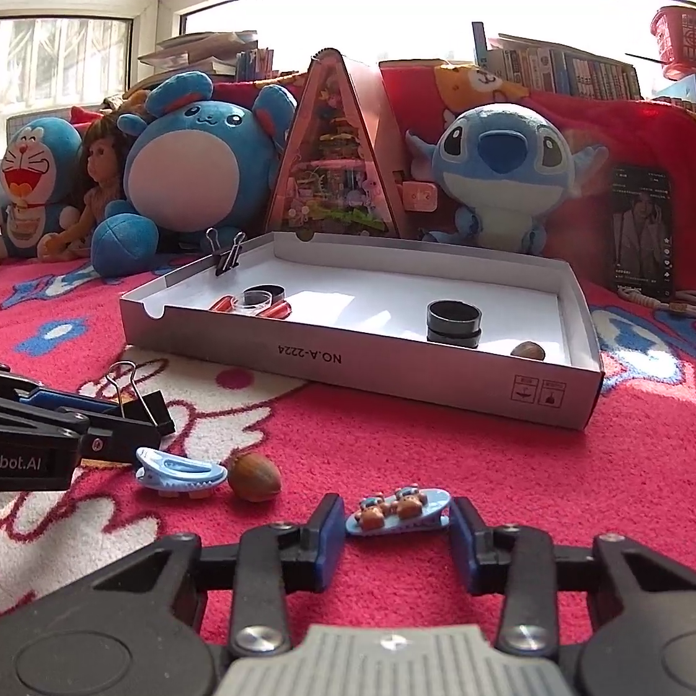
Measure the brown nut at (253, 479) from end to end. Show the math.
Real size ≈ 2.0 cm
Endpoints: (252, 452), (255, 502)
Size in pixels = √((255 - 252)² + (502 - 452)²) = 50 px
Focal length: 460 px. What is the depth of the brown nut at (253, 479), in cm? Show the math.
Depth = focal length · real size / size in pixels = 460 · 2.0 / 50 = 18.4 cm
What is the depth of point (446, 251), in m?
0.419
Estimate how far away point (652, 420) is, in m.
0.232
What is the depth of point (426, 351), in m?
0.226
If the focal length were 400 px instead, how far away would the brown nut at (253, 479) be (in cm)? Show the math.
Depth = focal length · real size / size in pixels = 400 · 2.0 / 50 = 16.0 cm
